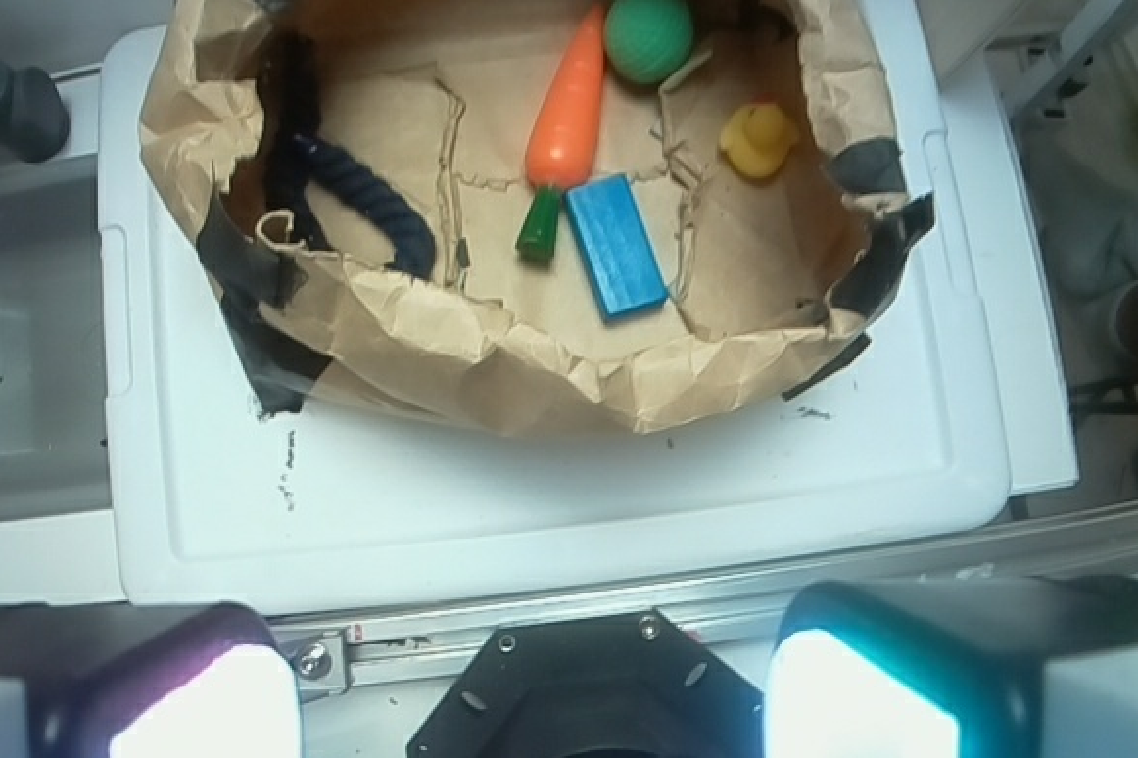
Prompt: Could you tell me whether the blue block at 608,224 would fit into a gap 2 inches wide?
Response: yes

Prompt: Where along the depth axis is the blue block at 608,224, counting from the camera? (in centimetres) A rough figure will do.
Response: 29 centimetres

